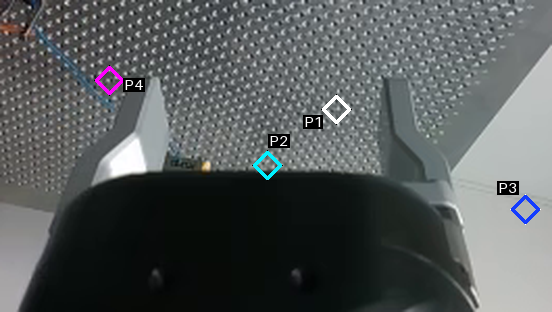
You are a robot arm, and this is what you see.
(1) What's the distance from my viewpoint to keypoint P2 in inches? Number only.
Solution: 36.3
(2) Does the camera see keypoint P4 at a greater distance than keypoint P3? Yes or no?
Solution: No
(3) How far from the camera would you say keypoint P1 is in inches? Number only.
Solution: 32.1
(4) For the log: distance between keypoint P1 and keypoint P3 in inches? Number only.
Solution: 54.4
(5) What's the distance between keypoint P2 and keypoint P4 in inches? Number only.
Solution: 9.9
